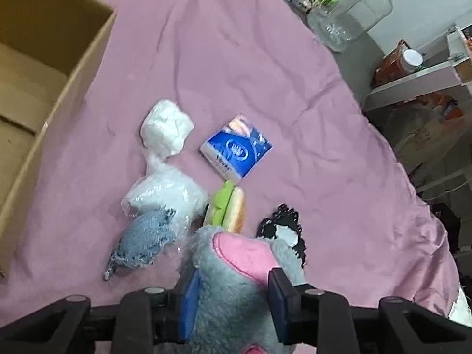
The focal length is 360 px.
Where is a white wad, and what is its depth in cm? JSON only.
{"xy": [166, 129], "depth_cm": 29.9}
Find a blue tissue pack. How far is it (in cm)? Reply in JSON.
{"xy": [237, 151], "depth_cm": 35.7}
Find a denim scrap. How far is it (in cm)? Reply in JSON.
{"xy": [143, 240], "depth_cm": 23.6}
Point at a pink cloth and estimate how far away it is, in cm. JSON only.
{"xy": [191, 28], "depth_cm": 40.3}
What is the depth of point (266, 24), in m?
0.51
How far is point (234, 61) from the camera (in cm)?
43.1
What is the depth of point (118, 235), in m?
0.27
